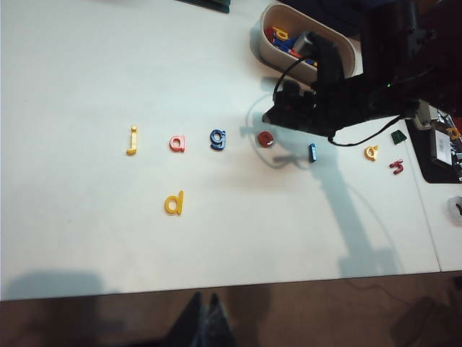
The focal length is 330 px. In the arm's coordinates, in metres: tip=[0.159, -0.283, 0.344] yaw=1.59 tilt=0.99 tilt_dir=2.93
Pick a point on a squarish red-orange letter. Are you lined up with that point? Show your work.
Squarish red-orange letter: pixel (177, 144)
Where the gripper would land if lowered vertically: (113, 326)
Offset right in the picture: about 0.029 m
Offset up in the picture: about 0.231 m
Picture right, in the arm's axes = (cos(yaw), sin(yaw)) = (cos(1.59), sin(1.59)) = (-0.019, 1.000)
Picture up, in the arm's axes = (-sin(yaw), cos(yaw)) = (-1.000, -0.019)
Move = offset right * picture right + offset up * picture up = 0.029 * (-0.019, 1.000) + 0.231 * (-1.000, -0.019) = (-0.232, 0.025) m
New position = tip + move = (0.159, -0.283) + (-0.232, 0.025) = (-0.073, -0.258) m
Distance to move = sqrt((-0.232)^2 + 0.025^2) = 0.233 m
Lined up (within 0.02 m)? 0.233 >= 0.02, so no
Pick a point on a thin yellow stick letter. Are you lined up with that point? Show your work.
Thin yellow stick letter: pixel (132, 140)
Where the gripper would land if lowered vertically: (113, 326)
Offset right in the picture: about -0.032 m (measured in the arm's xy plane; from this camera angle, the point appears right of the landing spot)
Offset up in the picture: about 0.223 m
Picture right, in the arm's axes = (cos(yaw), sin(yaw)) = (cos(1.59), sin(1.59)) = (-0.019, 1.000)
Picture up, in the arm's axes = (-sin(yaw), cos(yaw)) = (-1.000, -0.019)
Move = offset right * picture right + offset up * picture up = -0.032 * (-0.019, 1.000) + 0.223 * (-1.000, -0.019) = (-0.222, -0.036) m
New position = tip + move = (0.159, -0.283) + (-0.222, -0.036) = (-0.063, -0.319) m
Distance to move = sqrt((-0.222)^2 + (-0.036)^2) = 0.225 m
Lined up (within 0.02 m)? 0.225 >= 0.02, so no
